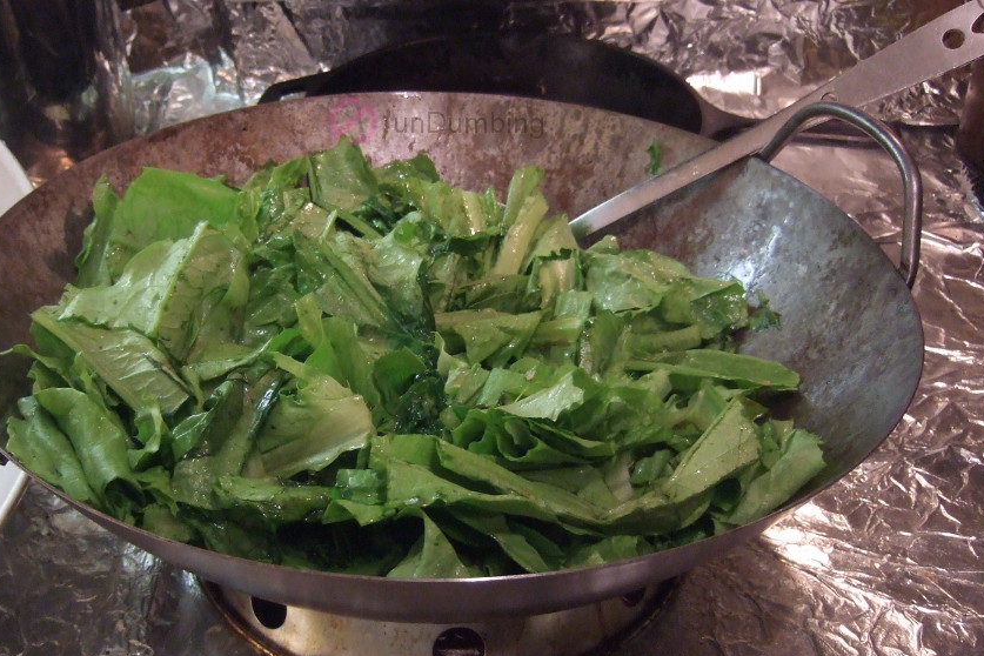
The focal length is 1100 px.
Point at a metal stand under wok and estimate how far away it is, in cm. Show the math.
Location: (440, 644)
Edges: (227, 622), (661, 611)
Span in pixels = sqrt((661 - 227)**2 + (622 - 611)**2) = 434 px
Actual span ~ 15.0 cm
Depth = focal length * actual span / span in pixels = 1100 * 15.0 / 434 = 38.0 cm
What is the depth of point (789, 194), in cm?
43.4
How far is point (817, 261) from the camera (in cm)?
42.1
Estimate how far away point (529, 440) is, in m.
0.349
